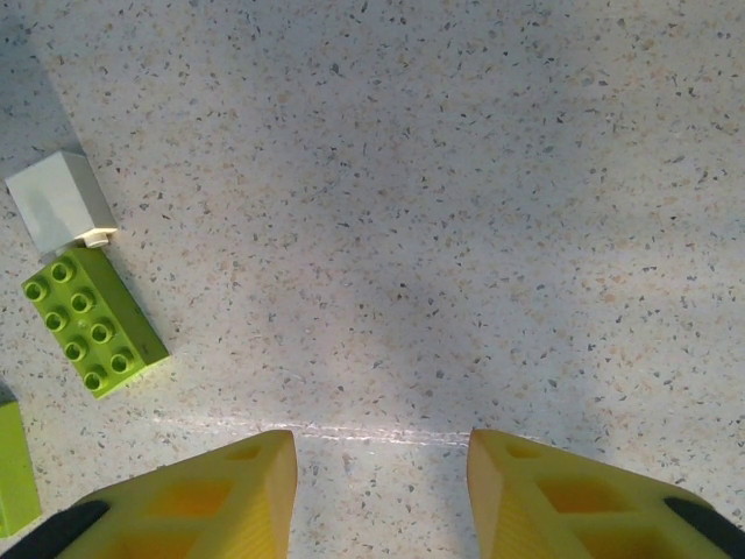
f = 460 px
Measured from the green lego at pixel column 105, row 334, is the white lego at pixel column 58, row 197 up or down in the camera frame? Up
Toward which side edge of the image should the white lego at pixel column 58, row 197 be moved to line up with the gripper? Right
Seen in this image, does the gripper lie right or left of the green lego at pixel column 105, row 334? Right
